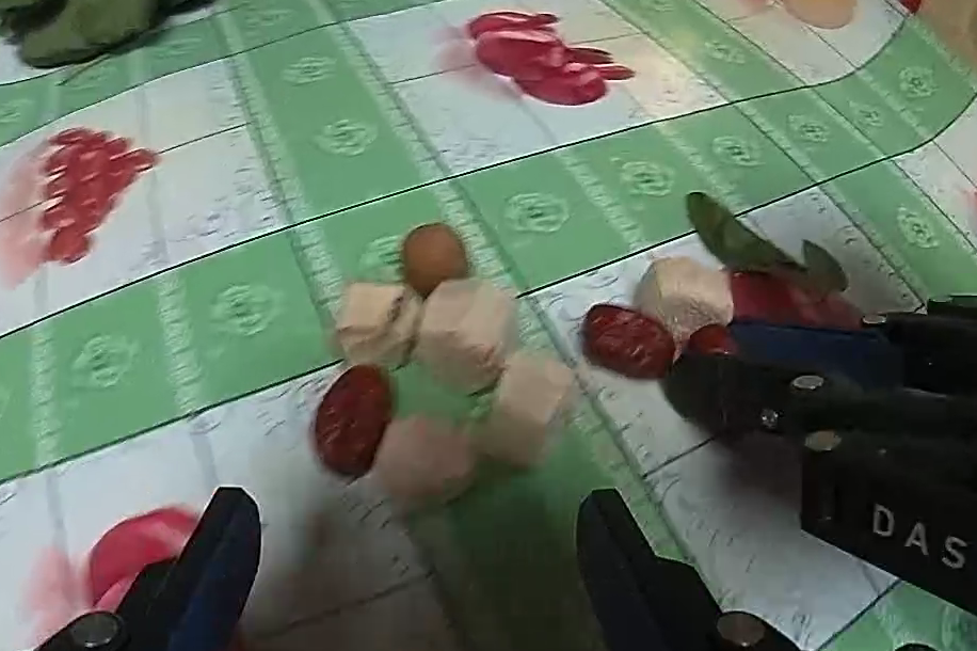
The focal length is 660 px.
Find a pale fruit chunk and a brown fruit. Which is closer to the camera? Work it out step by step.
Pale fruit chunk: at (534, 390), depth ≈ 15.0 cm
Brown fruit: at (434, 255), depth ≈ 18.3 cm
Comparison: 15.0 < 18.3
Closer to the camera: pale fruit chunk
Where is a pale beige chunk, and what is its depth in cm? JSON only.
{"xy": [683, 294], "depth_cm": 17.1}
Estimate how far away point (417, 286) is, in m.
0.185
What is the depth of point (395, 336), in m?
0.167
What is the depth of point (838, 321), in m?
0.187
